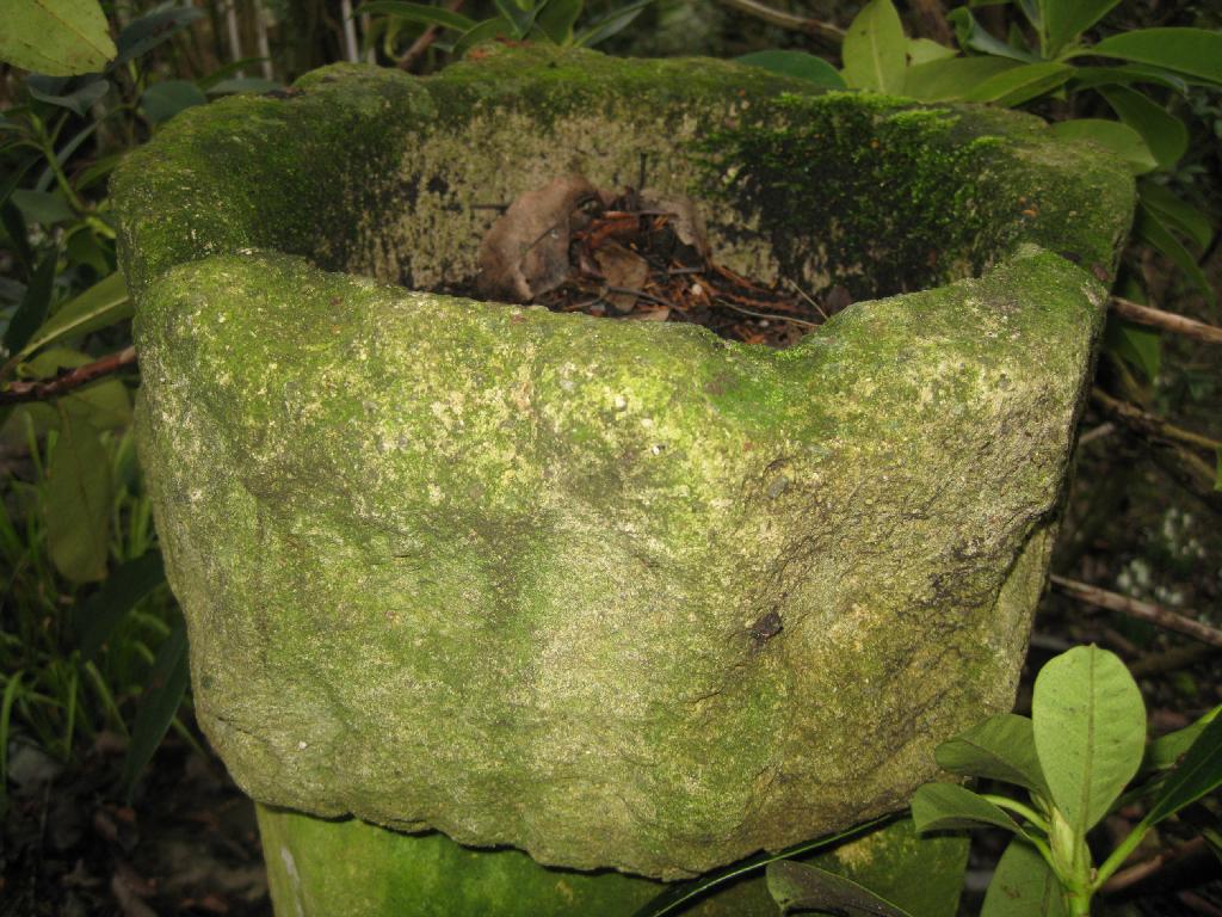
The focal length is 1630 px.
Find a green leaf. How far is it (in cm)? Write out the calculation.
Location: (1087, 731)
Edges: (1085, 834), (1087, 648)
Apparent size = √((1087 − 1085)² + (834 − 648)²) = 186 px
Actual size ≈ 6.8 cm
Depth = focal length × actual size / apparent size = 1630 × 6.8 / 186 = 59.6 cm
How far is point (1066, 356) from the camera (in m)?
0.567
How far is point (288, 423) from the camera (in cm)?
55.7
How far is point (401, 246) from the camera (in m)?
0.770
